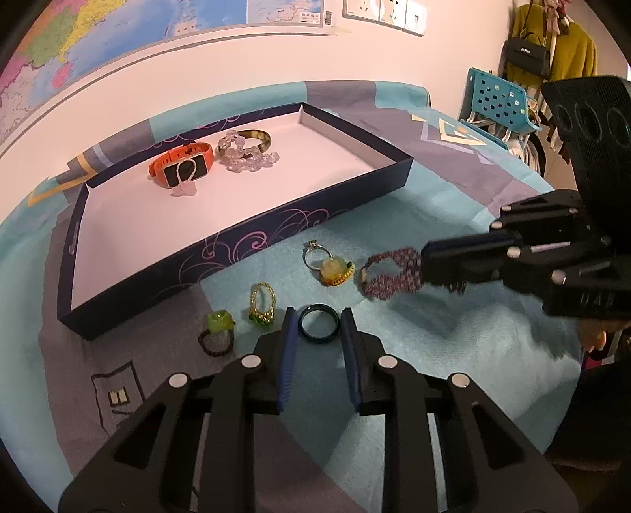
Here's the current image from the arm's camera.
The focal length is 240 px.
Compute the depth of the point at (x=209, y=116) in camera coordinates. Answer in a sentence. From where the picture was taken, the point at (x=209, y=116) is about 0.280 metres away.
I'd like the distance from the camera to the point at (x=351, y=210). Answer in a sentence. In this image, the depth of the point at (x=351, y=210) is roughly 0.188 metres.
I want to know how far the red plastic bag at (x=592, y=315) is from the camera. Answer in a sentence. There isn't a red plastic bag in this view.
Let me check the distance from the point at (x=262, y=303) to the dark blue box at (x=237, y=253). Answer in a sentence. The point at (x=262, y=303) and the dark blue box at (x=237, y=253) are 0.035 metres apart.
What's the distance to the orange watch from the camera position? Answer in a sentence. Seen from the camera, the orange watch lies at a depth of 0.186 metres.
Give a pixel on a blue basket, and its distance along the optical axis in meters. (x=497, y=103), 0.524 metres
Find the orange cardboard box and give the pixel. This photo doesn't show any orange cardboard box.
